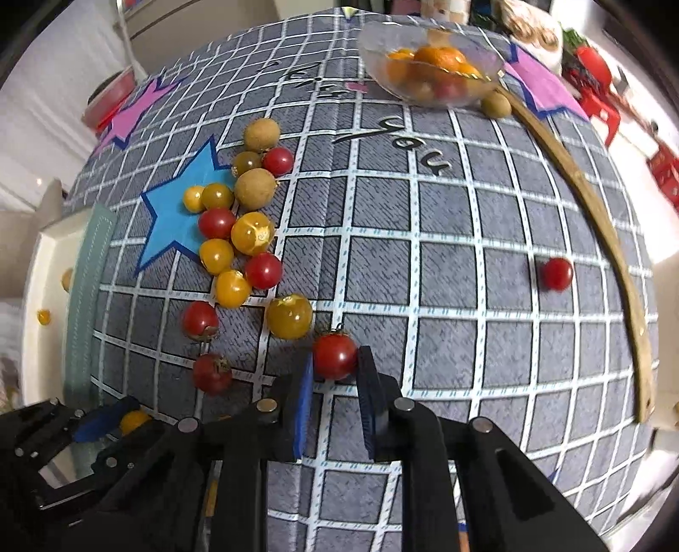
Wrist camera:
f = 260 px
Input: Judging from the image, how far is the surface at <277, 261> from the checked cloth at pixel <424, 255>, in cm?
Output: ~8.1 centimeters
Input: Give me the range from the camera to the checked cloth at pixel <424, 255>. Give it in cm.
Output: About 13.9 centimeters.
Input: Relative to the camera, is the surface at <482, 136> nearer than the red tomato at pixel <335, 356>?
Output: No.
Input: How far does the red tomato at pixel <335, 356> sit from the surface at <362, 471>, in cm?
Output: Around 6.8 centimeters.
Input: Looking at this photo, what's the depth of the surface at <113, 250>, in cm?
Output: Estimated at 17.9 centimeters.
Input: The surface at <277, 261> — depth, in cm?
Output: Roughly 13.7 centimeters.
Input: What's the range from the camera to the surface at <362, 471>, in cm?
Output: Somewhere near 11.4 centimeters.
